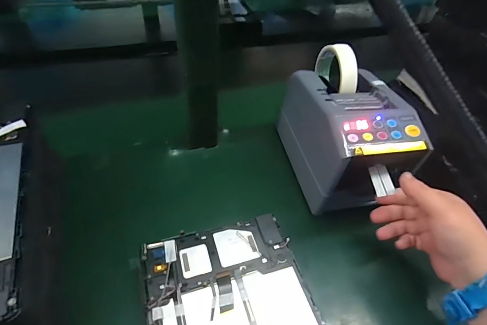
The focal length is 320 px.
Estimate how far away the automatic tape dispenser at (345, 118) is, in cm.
40.4
